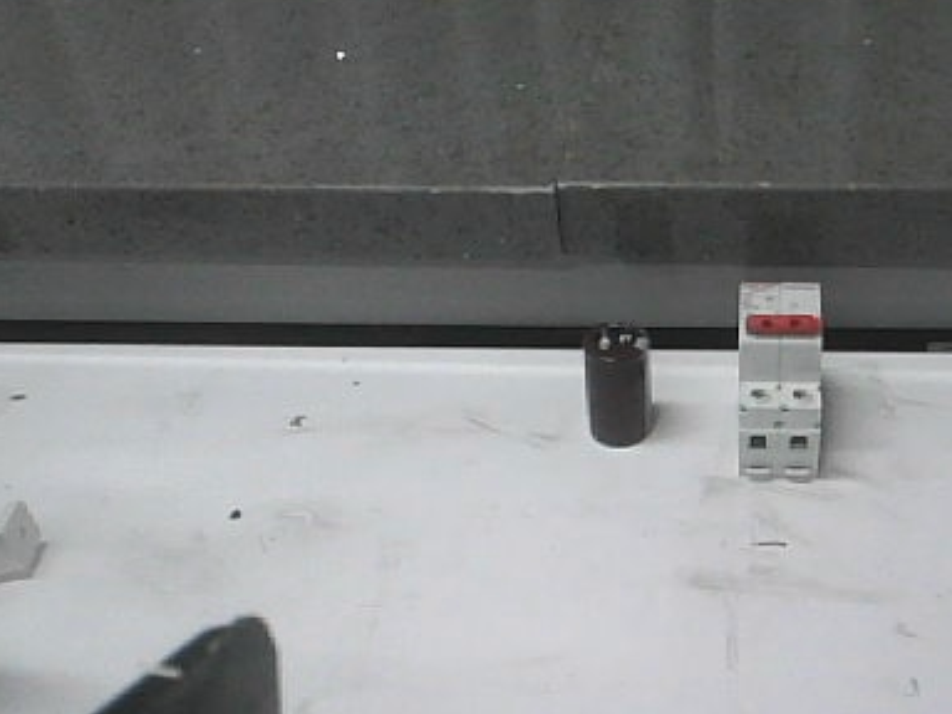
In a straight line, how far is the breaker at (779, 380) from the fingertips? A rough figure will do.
42 cm

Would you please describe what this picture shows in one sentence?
A dark cylindrical component and a pale circuit breaker with a red switch bar stand on a scuffed white surface in front of a grey panel, with a dark gripper tip at the lower left and part of a pale object at the left edge.

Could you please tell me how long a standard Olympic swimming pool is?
A standard Olympic swimming pool is 50 metres long.

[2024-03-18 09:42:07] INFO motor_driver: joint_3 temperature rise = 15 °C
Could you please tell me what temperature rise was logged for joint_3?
The logged temperature rise for joint_3 was 15 °C.

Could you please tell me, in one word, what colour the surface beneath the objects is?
White

